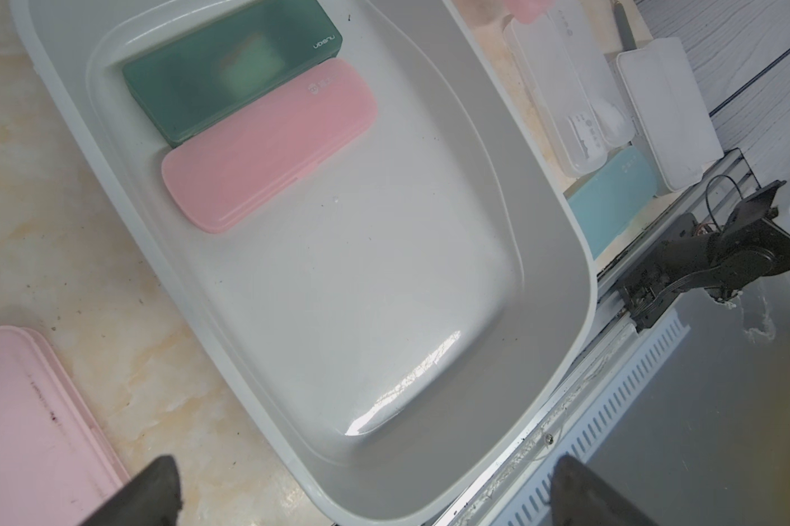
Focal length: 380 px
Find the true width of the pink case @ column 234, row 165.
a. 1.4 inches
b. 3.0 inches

b

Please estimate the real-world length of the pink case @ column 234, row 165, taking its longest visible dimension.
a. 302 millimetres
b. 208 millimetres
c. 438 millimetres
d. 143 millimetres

b

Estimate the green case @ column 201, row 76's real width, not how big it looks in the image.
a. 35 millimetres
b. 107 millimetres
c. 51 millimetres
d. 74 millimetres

d

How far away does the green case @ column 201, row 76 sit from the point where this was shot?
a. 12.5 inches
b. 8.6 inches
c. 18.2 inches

a

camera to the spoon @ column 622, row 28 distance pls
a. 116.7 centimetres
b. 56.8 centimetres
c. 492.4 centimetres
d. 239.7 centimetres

b

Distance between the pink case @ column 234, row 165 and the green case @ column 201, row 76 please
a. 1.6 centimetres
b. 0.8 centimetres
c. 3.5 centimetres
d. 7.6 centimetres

d

